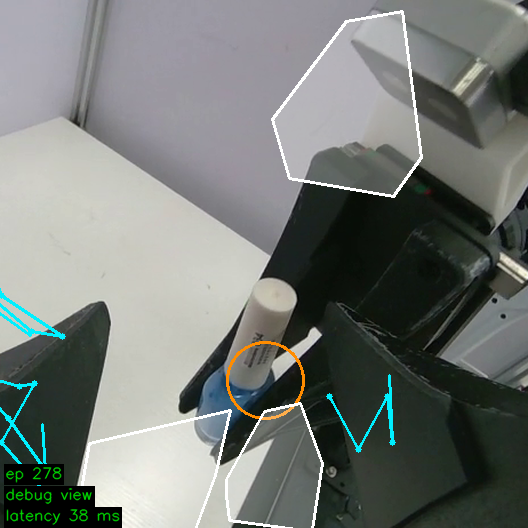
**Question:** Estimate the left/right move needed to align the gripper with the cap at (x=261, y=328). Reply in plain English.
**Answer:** 16 millimeters right.

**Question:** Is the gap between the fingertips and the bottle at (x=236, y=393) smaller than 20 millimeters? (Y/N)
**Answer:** N

